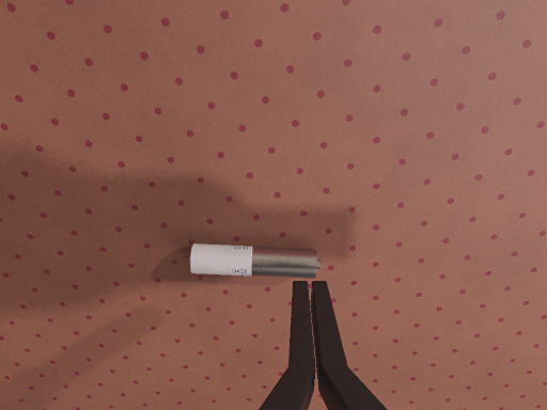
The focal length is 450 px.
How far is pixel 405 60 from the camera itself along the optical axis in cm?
12.8

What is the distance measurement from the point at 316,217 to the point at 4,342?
14.5cm

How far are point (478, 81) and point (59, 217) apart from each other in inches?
5.63

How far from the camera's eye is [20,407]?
0.21 metres

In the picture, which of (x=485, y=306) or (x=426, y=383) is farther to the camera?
(x=426, y=383)

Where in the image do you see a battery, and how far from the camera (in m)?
(254, 261), 0.155 m

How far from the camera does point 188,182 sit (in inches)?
5.90

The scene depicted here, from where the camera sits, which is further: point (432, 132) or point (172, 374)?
point (172, 374)

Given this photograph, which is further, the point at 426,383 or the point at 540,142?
the point at 426,383

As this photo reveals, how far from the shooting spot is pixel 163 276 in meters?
0.17

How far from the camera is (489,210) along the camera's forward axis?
0.503ft

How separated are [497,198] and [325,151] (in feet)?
0.20

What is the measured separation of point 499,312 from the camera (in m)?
0.18

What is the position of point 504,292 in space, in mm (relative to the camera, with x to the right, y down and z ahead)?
(88, 33, 172)

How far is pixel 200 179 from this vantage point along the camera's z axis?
14.9 centimetres

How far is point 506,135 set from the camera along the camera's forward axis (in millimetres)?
139

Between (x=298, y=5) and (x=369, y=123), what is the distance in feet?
0.13

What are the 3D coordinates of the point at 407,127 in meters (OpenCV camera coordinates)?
(0.041, -0.024, 0.138)
